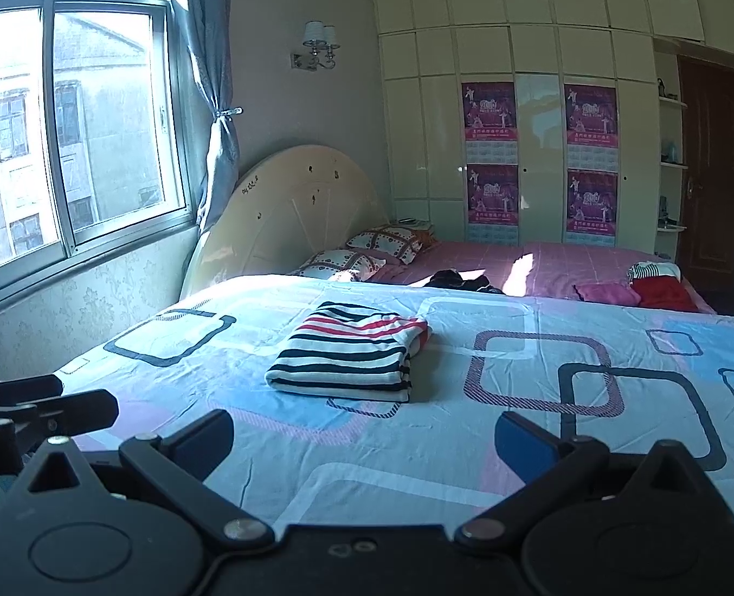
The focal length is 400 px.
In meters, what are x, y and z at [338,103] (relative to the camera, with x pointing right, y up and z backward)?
(-0.172, 1.188, -2.270)

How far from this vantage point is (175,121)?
132.4 cm

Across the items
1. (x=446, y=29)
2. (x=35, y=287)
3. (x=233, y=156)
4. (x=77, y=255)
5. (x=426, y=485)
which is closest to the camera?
(x=426, y=485)

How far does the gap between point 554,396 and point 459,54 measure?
2.731 metres

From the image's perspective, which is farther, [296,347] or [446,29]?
[446,29]

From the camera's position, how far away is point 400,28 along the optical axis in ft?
8.323

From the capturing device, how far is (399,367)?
58.1 centimetres

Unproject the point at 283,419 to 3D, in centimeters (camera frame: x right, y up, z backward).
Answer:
(-11.9, -17.2, -55.1)

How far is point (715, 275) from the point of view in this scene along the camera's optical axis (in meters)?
2.560

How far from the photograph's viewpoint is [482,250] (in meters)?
2.376

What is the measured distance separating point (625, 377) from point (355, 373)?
444 millimetres

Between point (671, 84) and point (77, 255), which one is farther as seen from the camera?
point (671, 84)

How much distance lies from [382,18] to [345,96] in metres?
0.917

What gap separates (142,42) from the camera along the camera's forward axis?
1129mm

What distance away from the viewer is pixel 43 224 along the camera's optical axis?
928mm

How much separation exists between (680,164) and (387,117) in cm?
231.9

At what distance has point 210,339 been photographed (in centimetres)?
81.5

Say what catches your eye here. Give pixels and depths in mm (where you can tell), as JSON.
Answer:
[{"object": "headboard", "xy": [284, 222], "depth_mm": 1833}, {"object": "dark garment", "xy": [458, 282]}, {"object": "pink sheet", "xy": [539, 271], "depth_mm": 1728}]
